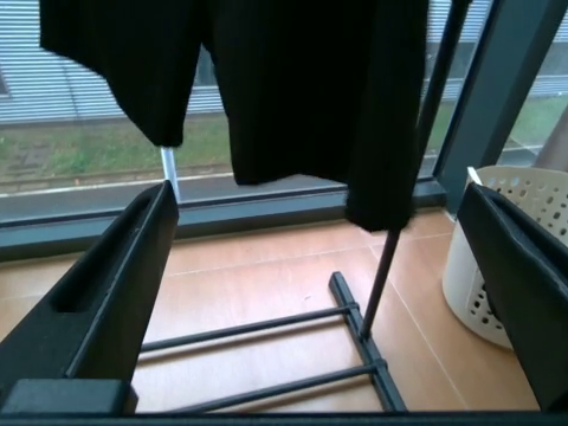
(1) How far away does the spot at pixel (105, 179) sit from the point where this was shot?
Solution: Somewhere near 1.121 m.
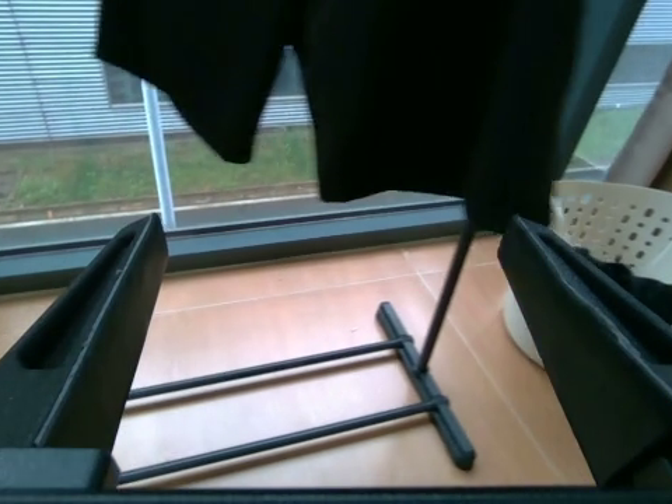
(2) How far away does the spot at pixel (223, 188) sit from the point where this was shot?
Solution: Somewhere near 1.199 m.
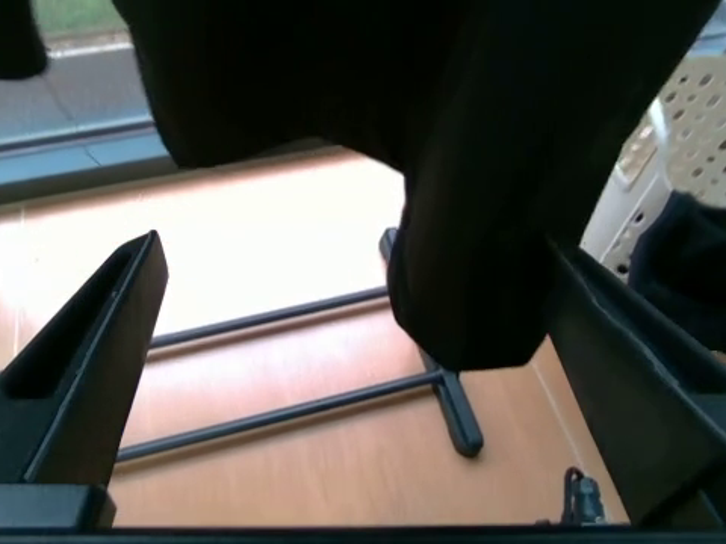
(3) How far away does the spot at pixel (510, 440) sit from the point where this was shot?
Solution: Somewhere near 0.801 m.
